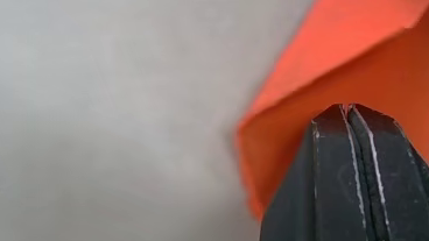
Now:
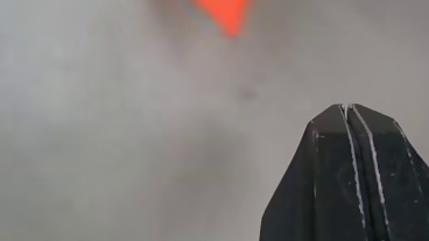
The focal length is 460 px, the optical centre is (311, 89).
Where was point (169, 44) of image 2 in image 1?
hidden
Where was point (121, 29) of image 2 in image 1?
[194, 225]
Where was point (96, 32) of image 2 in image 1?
[152, 240]
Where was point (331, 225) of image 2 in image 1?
on the gripper
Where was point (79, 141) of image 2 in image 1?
out of view
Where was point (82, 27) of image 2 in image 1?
[129, 236]
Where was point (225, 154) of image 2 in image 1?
out of view
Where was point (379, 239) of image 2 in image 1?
on the gripper
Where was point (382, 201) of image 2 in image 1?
on the gripper
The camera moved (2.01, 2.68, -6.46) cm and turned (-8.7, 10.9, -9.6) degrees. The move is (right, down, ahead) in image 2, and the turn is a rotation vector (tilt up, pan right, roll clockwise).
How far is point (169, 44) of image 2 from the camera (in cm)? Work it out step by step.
In image 1: hidden, so can't triangulate
Estimated depth ≈ 15.1 cm
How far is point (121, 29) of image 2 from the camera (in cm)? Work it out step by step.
In image 1: (194, 225)
Lens distortion: small
Without the rotation = (194, 225) rotated by (8.7, -10.9, 9.6) degrees = (84, 129)
Parallax in y = 129 - 29 = 100 px
Pixels from centre = 129 - 89 = 40 px
Depth = (focal length · move down - pixels from centre · move ahead) / parallax = (460 · 2.68 - 40 · (-6.46)) / 100 = (1232.8 - (-258.4)) / 100 = 1491.2 / 100 = 14.9 cm
